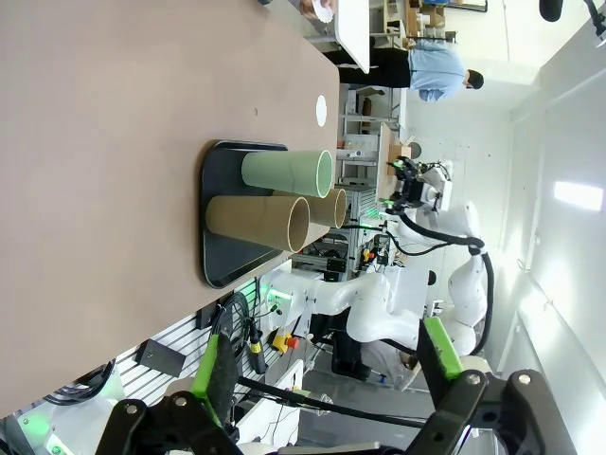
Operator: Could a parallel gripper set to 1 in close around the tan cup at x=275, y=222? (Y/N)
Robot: N
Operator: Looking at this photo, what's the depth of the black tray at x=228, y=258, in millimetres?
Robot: The black tray at x=228, y=258 sits about 641 mm away.
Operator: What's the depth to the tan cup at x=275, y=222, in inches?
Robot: Looks like 19.6 in.
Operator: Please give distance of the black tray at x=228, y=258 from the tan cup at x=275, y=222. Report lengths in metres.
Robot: 0.186 m or so.
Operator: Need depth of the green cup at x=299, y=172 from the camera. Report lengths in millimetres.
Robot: It's about 585 mm away.
